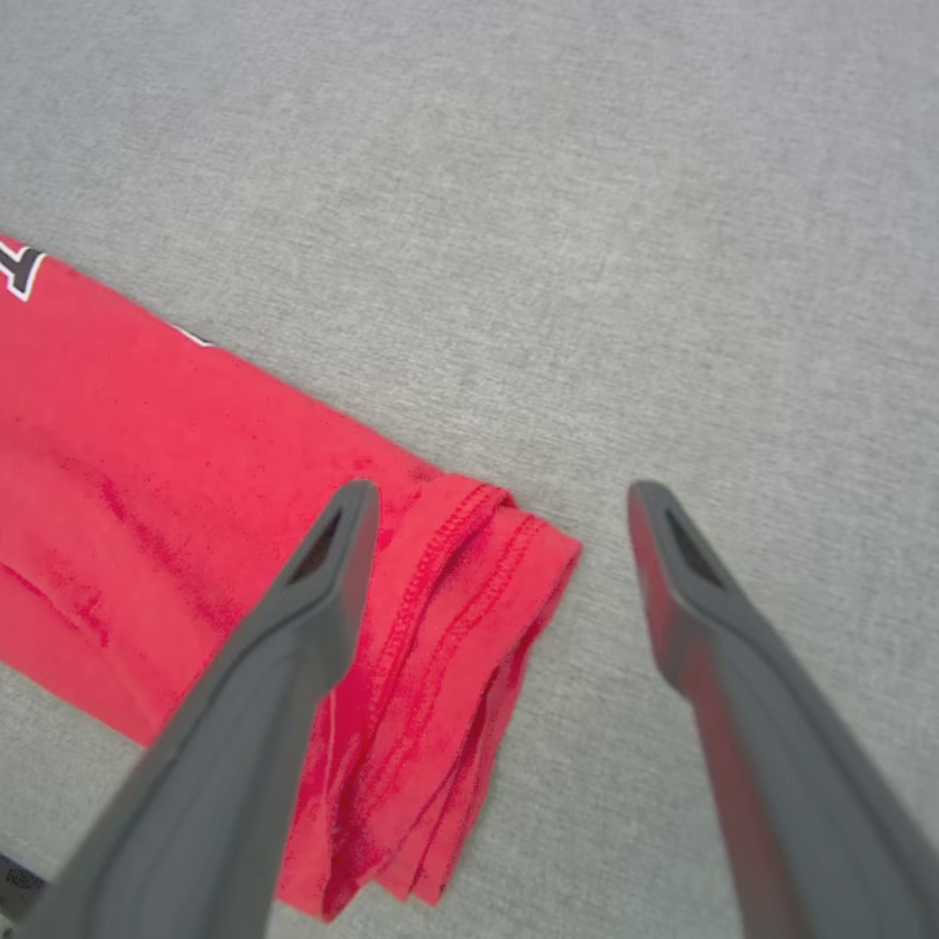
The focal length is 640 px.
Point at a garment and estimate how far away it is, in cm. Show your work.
Location: (52, 464)
Edges: (0, 657), (182, 331)
Span in the image = sqrt((182 - 0)^2 + (657 - 331)^2) = 373 px
Actual span: about 12.9 cm
Distance = focal length * actual span / span in the image = 640 * 12.9 / 373 = 22.1 cm
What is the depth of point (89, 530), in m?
0.212
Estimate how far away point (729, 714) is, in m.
0.070
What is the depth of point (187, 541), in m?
0.211
